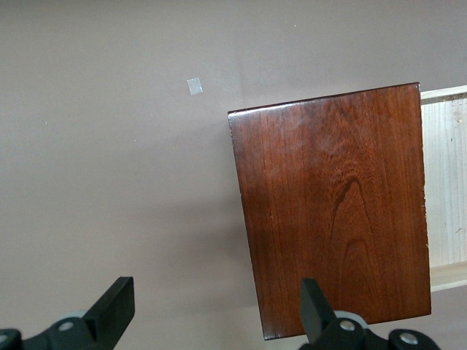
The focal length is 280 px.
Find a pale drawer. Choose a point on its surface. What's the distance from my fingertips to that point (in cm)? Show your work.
Where the fingertips would meet: pixel (218, 285), depth ≈ 16.4 cm
Pale drawer: pixel (446, 183), depth ≈ 49.0 cm
Forward = object depth - fingertip depth = 49.0 - 16.4 = 32.6 cm
Right of the fingertips ≈ 37.9 cm
Down from the fingertips ≈ -5.3 cm
Total distance = √(forward² + right² + down²) = √(32.6² + 37.9² + (-5.3)²) = 50.3 cm
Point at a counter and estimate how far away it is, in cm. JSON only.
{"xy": [110, 183], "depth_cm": 59.6}
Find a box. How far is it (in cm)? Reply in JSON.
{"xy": [332, 205], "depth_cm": 39.1}
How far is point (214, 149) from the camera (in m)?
0.586
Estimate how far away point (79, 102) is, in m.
0.568
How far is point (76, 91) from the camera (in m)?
0.565
